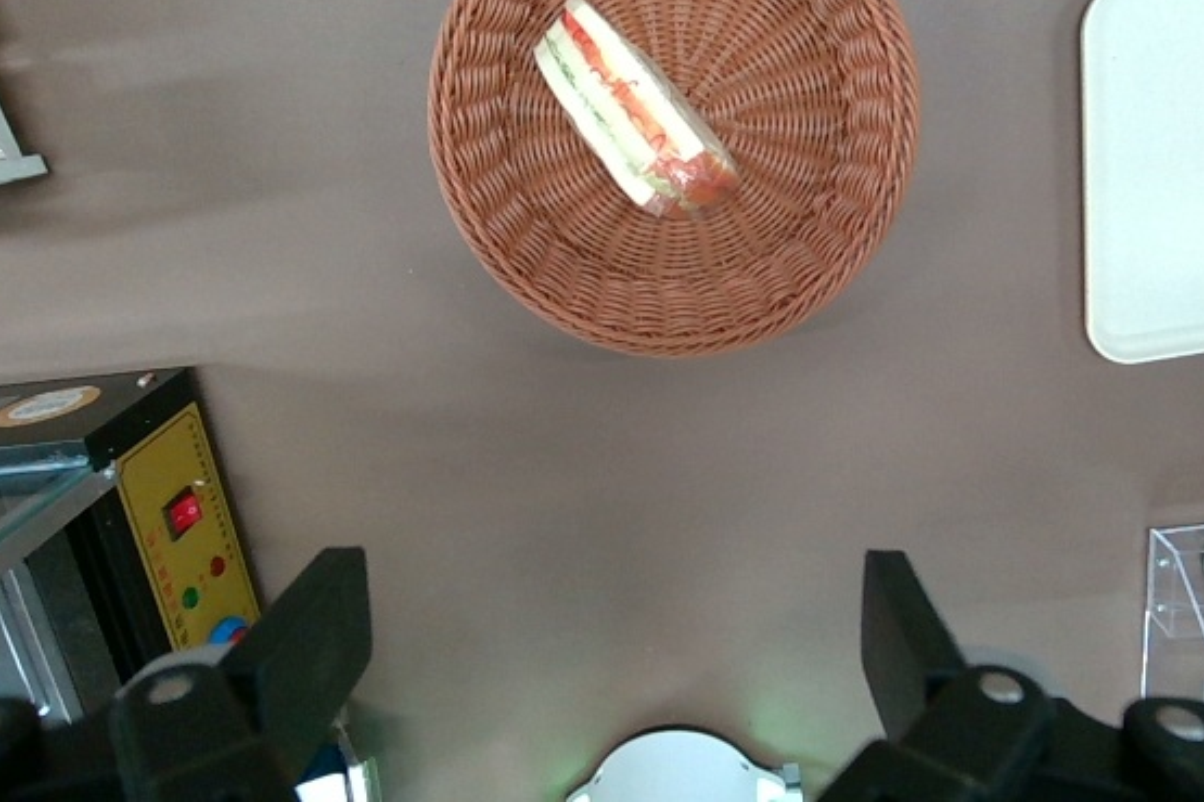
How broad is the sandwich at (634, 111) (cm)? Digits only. 5.4
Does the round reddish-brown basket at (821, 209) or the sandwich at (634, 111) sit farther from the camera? round reddish-brown basket
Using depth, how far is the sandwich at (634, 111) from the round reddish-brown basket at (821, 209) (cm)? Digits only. 16.0
